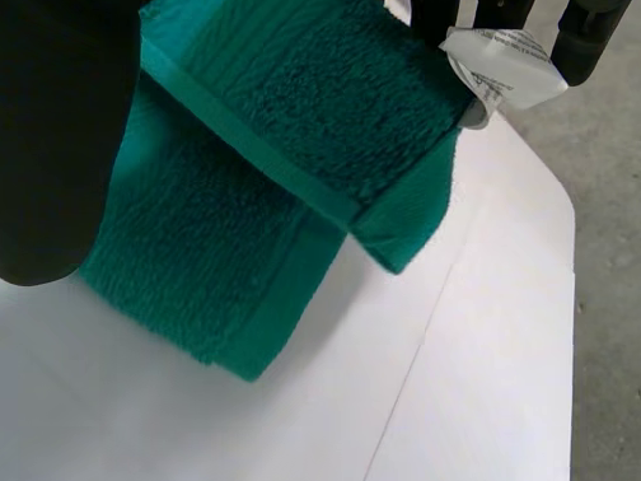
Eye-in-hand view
In the real scene, point <635, 332> and point <406, 420> are separated by 56.7 centimetres, point to point.
The range from the camera to point <635, 332> is 65.1 centimetres.
Point <406, 420> sits 23.3 centimetres from the camera.
In camera coordinates, point <430, 444> has a depth of 23.4 centimetres.
Seen from the camera, of point <165, 415> and point <445, 224> the further one is point <445, 224>.
The picture puts point <607, 415> at a depth of 74.0 centimetres.
